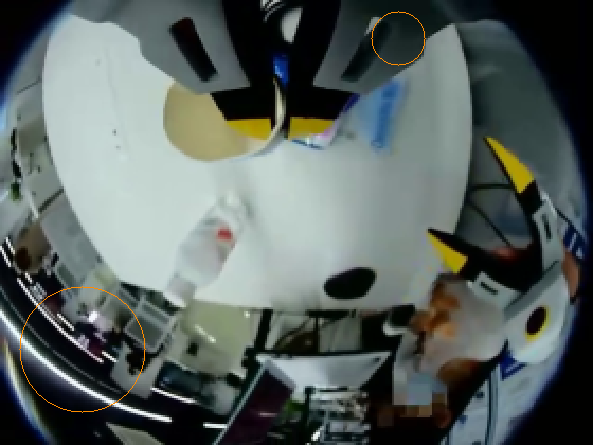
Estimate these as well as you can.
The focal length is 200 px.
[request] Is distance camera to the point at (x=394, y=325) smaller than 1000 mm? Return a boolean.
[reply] True
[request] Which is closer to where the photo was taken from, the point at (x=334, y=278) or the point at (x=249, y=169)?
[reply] The point at (x=249, y=169).
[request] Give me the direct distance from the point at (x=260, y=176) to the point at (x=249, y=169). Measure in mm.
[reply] 19 mm.
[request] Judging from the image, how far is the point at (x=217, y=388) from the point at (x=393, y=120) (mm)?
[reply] 4928 mm.
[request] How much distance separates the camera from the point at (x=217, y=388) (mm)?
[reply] 3020 mm.
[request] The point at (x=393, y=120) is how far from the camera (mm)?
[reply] 164 mm.
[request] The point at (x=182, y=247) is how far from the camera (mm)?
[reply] 199 mm.
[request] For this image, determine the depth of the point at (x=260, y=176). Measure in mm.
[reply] 262 mm.
